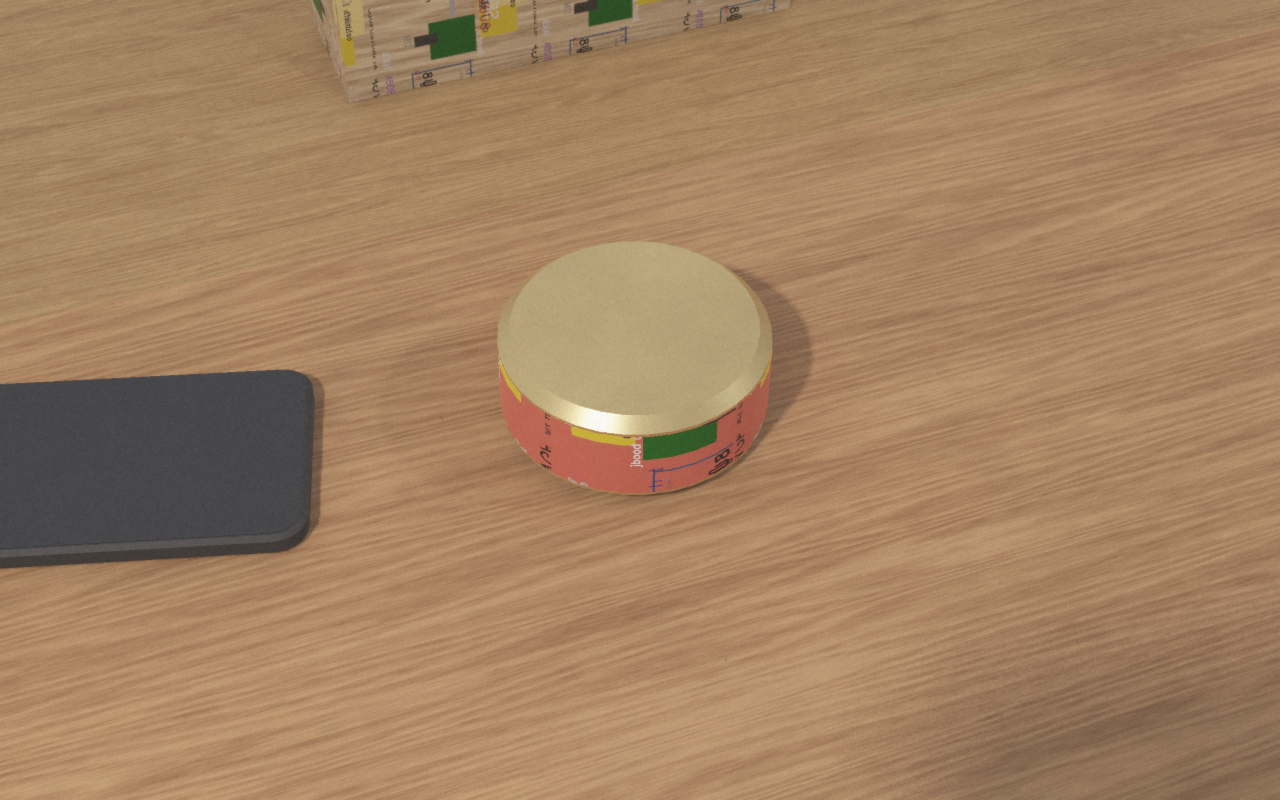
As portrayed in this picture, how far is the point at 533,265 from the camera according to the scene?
2.195 feet

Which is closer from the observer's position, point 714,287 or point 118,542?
point 118,542

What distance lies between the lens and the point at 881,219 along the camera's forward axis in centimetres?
68.8

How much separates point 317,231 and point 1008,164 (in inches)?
43.99

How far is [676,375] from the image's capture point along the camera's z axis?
58.4 cm

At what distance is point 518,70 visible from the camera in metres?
1.910

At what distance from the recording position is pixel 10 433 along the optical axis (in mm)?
601

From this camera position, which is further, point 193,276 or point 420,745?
point 193,276

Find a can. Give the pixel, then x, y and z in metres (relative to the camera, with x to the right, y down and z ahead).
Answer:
(634,367), at (-0.002, -0.010, 0.586)

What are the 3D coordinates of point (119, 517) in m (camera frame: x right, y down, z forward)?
(-0.154, 0.035, 0.578)

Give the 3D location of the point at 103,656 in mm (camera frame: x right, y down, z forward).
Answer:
(-152, 73, 553)

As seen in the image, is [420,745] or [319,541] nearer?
[420,745]

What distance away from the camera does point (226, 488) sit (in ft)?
1.924

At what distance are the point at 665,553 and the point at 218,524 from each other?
133 millimetres

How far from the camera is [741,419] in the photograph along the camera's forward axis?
1.935 feet

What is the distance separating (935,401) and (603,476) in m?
0.115

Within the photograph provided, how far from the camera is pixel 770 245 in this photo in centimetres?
67.8

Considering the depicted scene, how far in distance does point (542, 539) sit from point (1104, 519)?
0.560 ft
